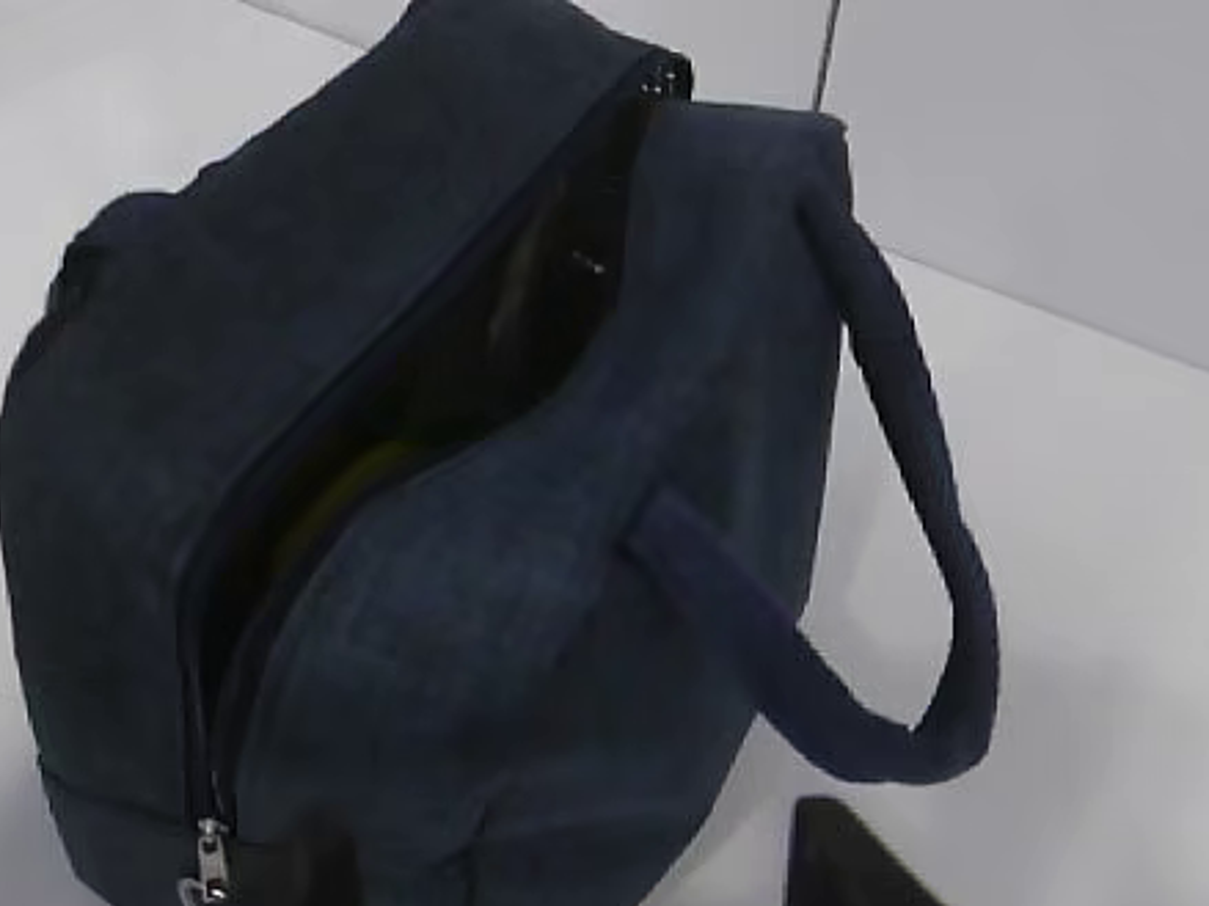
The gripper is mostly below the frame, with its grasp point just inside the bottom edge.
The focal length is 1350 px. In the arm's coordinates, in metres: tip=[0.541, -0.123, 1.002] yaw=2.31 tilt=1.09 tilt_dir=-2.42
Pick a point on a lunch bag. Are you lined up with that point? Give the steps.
Lunch bag: pixel (521, 604)
Where the gripper would land if it went straight down: below the image
Offset right in the image ≈ -0.004 m
Offset up in the image ≈ 0.088 m
Image right, in the arm's axes = (cos(yaw), sin(yaw)) = (cos(2.31), sin(2.31)) = (-0.674, 0.739)
Image up, in the arm's axes = (-sin(yaw), cos(yaw)) = (-0.739, -0.674)
Move = offset right × image right + offset up × image up = -0.004 × (-0.674, 0.739) + 0.088 × (-0.739, -0.674) = (-0.062, -0.062) m
New position = tip + move = (0.541, -0.123) + (-0.062, -0.062) = (0.479, -0.185) m
Distance to move = √((-0.062)² + (-0.062)²) = 0.088 m
Lined up (within 0.02 m)? 0.088 ≥ 0.02, so no
